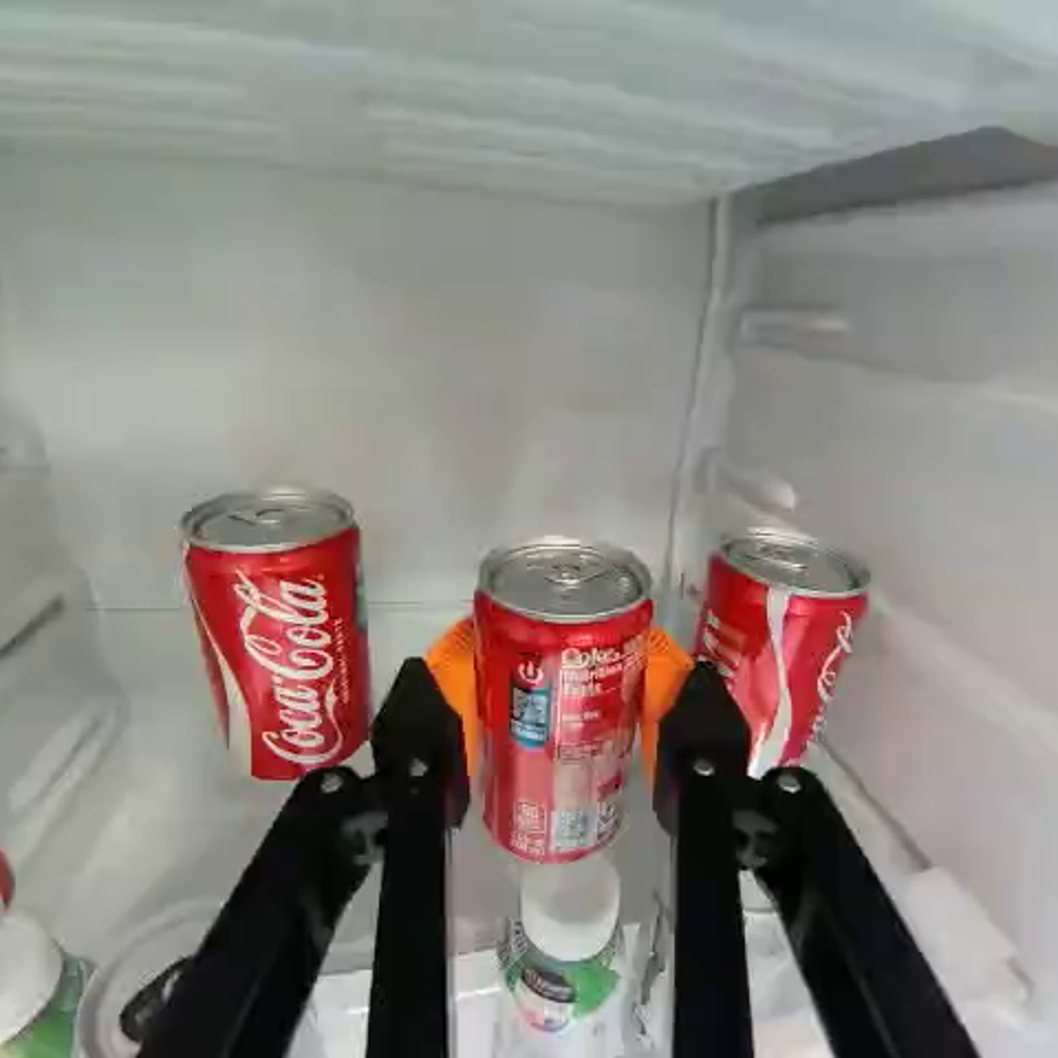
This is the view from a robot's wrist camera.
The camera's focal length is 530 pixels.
The large can at pixel (585, 651) stays where it is. Does the bottle need to move up or down in the image to get there? Answer in JSON. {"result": "up"}
If the bottle were slid to the red can at pixel (272, 556), which way would it move in the image, down or up? Answer in JSON. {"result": "up"}
The red can at pixel (272, 556) is the destination. Which way should the large can at pixel (585, 651) be pushed: left or right? Answer in JSON. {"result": "left"}
Does the width of the large can at pixel (585, 651) fall short of 1 inch? Answer in JSON. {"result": false}
Looking at the picture, would you say the red can at pixel (272, 556) is left or right of the bottle? Answer in JSON. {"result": "left"}
